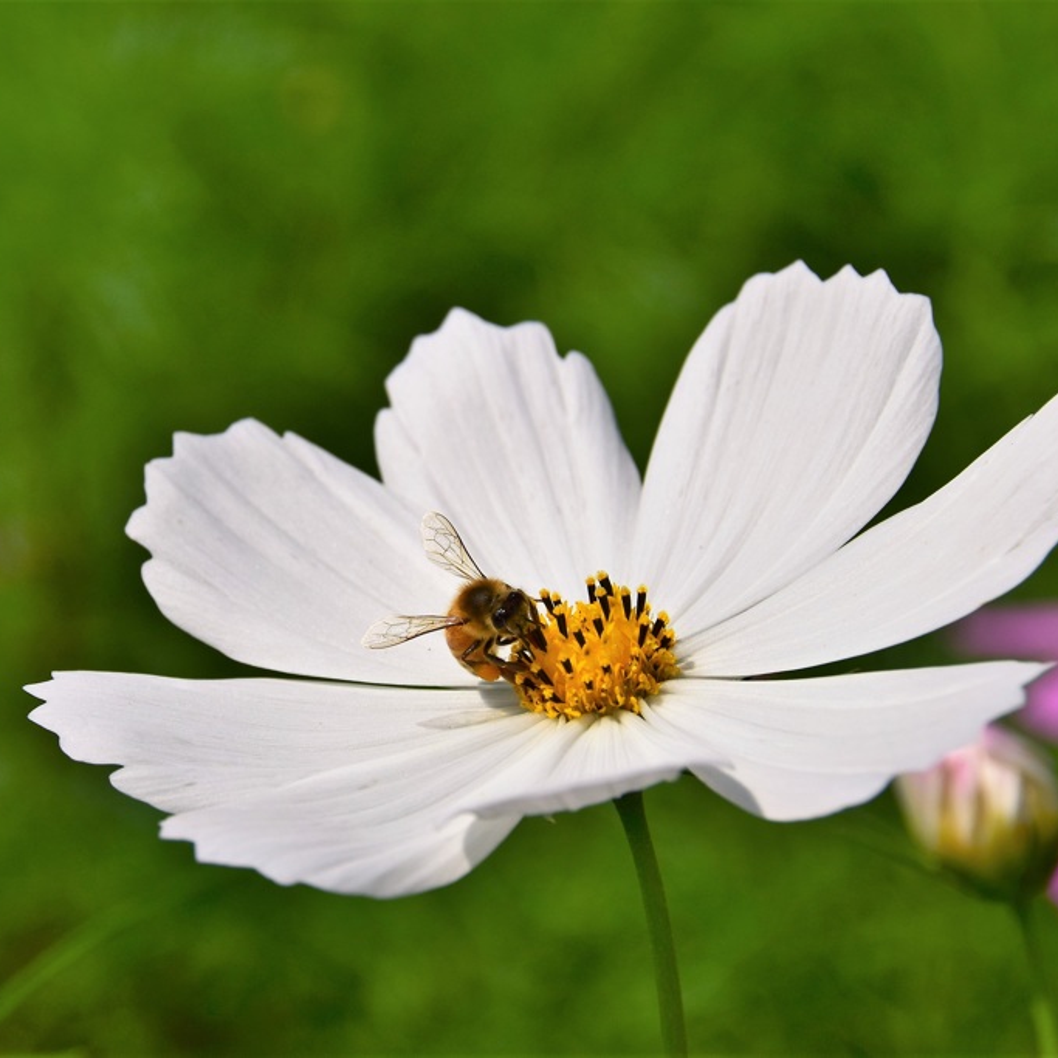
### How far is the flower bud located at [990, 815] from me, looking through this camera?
17.4 cm.

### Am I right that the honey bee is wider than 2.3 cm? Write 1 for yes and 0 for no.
0

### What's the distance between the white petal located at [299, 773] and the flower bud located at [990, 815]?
5.0 cm.

